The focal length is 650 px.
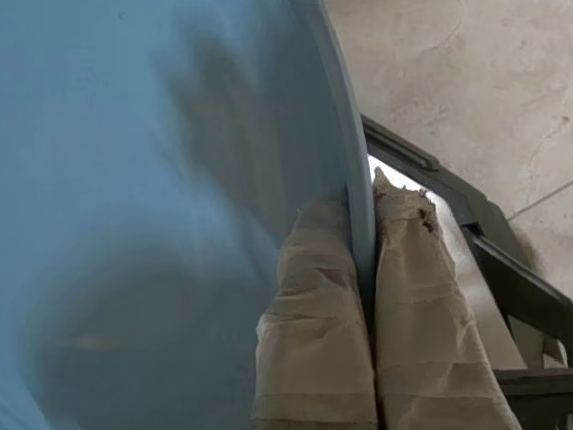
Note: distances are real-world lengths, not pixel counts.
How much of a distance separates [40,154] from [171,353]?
0.215 feet

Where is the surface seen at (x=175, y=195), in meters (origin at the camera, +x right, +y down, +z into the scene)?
(-0.029, -0.005, 0.170)

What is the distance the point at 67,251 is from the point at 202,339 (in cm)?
4.7

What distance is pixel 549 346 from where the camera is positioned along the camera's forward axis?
49.6 centimetres

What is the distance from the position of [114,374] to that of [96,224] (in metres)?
0.043

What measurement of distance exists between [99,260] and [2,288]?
0.112ft

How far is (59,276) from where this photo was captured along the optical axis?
188 millimetres

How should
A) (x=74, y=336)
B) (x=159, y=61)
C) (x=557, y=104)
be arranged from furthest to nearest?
(x=557, y=104) → (x=74, y=336) → (x=159, y=61)

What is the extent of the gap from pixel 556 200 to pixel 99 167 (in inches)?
23.12

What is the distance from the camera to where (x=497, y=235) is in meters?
0.536

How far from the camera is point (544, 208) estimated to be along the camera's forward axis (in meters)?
0.670

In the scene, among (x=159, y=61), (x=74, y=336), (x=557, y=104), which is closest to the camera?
(x=159, y=61)

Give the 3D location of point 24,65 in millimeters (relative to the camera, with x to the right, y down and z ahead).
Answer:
(-69, -39, 174)

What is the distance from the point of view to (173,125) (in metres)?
0.163

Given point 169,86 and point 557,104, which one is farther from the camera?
point 557,104

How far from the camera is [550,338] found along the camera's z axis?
1.596ft

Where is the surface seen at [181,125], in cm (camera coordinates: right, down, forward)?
(-2.6, -2.2, 16.2)

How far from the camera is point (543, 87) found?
642 mm

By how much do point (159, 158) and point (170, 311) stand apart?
42mm

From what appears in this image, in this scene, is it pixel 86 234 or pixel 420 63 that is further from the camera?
pixel 420 63

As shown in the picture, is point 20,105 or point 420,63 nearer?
point 20,105

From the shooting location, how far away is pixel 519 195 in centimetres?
67.7

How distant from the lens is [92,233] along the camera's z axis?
0.182 metres
